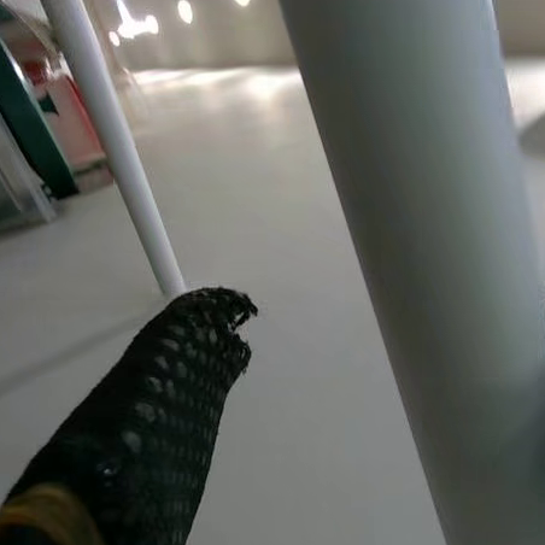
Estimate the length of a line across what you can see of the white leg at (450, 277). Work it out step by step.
Real size ≈ 2.4 cm
Endpoints: (370, 292), (536, 261)
Size in the image = √((536 - 370)² + (292 - 261)²) = 169 px
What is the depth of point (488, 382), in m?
0.07
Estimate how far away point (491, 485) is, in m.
0.08
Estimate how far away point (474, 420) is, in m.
0.07
